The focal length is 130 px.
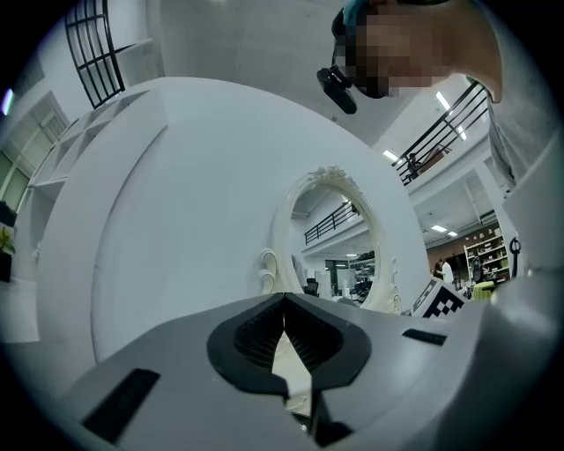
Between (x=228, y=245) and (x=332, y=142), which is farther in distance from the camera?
(x=332, y=142)

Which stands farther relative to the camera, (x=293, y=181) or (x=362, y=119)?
(x=362, y=119)

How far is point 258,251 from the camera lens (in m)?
0.430

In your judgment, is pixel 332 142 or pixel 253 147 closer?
pixel 253 147

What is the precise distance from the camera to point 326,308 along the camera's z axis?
78 mm

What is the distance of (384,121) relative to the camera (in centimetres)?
278.9

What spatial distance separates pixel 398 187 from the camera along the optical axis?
0.884 metres

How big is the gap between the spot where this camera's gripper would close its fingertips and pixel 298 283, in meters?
0.302

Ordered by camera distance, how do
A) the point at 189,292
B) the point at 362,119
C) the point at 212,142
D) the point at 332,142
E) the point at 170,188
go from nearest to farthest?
1. the point at 189,292
2. the point at 170,188
3. the point at 212,142
4. the point at 332,142
5. the point at 362,119

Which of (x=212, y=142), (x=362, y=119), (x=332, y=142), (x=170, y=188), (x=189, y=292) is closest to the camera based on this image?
(x=189, y=292)

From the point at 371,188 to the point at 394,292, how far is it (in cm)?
58.6

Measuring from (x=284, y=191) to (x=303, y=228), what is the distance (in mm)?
169

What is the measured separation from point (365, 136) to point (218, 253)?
17.242ft

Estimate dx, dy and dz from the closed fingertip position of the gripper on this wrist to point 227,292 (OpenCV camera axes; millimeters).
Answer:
(-170, 150, 255)

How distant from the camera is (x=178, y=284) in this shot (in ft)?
1.098

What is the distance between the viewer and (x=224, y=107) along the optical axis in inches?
27.24

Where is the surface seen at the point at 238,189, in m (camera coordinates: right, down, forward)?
(-0.165, -0.142, 0.493)

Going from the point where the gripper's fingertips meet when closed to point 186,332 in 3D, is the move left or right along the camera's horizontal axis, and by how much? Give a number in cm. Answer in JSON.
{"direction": "left", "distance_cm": 5.5}

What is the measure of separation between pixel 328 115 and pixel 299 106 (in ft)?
12.126

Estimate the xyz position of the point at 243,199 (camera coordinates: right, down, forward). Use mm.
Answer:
(-140, -101, 483)

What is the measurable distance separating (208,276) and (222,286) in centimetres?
5.5

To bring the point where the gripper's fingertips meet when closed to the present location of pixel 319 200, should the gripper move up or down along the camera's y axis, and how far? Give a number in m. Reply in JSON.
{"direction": "up", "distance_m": 0.171}

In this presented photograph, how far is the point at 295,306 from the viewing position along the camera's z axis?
0.290 feet

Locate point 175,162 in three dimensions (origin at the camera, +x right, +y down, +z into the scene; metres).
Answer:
(-0.471, -0.286, 0.470)

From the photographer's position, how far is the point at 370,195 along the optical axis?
0.673 metres

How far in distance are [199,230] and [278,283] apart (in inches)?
12.15

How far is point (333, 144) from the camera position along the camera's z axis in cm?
78.2
